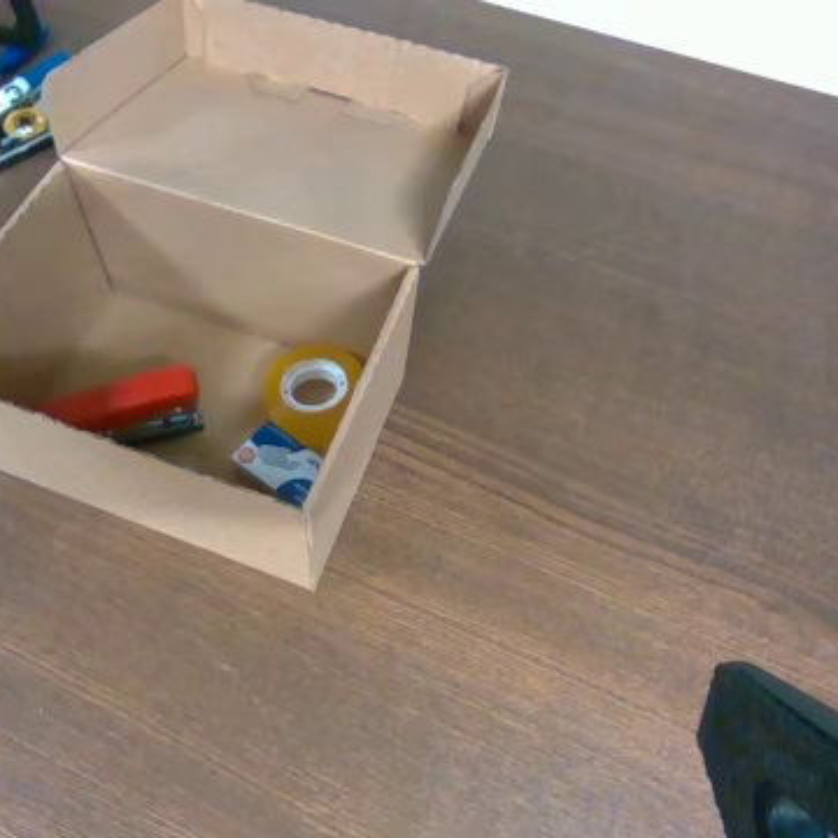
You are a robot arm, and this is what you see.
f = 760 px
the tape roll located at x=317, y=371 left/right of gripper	left
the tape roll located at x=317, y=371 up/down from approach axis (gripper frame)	down by 8 cm
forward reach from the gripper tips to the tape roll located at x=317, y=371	32 cm
